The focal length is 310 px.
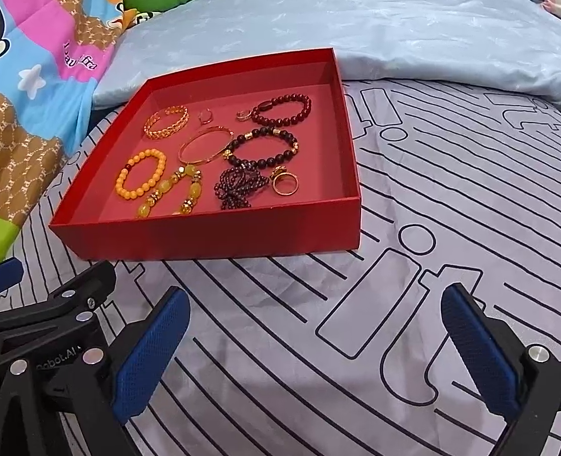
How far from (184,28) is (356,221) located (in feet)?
1.898

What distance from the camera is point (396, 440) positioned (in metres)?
0.127

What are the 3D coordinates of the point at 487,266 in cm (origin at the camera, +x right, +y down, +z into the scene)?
(13.5, 2.8, 17.1)

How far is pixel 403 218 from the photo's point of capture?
0.209m

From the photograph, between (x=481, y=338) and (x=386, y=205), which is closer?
(x=481, y=338)

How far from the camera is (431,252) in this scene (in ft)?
0.617

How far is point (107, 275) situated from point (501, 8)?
2.862 ft

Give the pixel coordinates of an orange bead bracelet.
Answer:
(139,173)

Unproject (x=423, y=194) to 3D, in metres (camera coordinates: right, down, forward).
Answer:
(0.108, -0.024, 0.218)

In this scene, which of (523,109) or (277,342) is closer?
(277,342)

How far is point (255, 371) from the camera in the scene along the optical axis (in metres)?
0.166

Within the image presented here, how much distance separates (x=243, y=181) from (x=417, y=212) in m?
0.138

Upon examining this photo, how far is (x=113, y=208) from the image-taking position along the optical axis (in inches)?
10.72

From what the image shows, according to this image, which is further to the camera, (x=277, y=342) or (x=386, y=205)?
(x=386, y=205)

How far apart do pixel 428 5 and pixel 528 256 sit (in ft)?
1.819

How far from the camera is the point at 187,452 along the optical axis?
141 millimetres

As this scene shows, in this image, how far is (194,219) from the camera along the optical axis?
0.587ft

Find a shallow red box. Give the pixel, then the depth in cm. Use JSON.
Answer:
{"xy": [214, 240], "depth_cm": 19.6}

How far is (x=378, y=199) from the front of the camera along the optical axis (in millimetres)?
224
